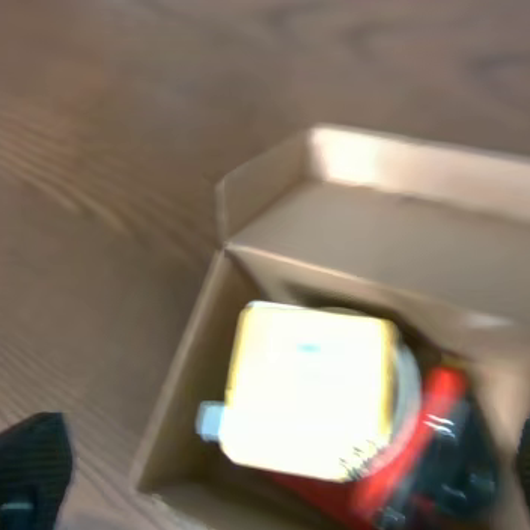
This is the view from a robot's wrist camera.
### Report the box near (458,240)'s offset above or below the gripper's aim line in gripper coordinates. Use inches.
Down by 1.7 inches.

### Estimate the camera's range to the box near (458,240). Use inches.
Roughly 12.4 inches.

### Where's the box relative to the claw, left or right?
Right.

